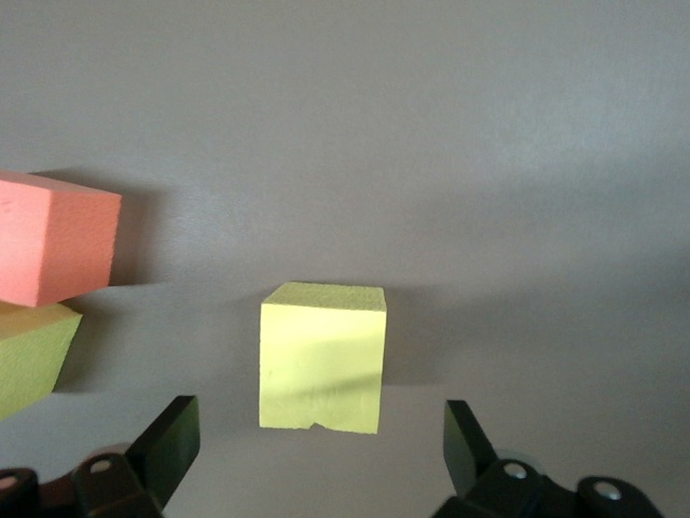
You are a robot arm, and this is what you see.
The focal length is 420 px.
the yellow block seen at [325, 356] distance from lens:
7.8 inches.
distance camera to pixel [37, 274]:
7.9 inches.
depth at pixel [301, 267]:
10.0 inches.
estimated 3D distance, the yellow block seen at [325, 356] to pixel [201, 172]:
5.3 inches.
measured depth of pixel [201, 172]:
9.8 inches.
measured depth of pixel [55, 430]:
10.9 inches.
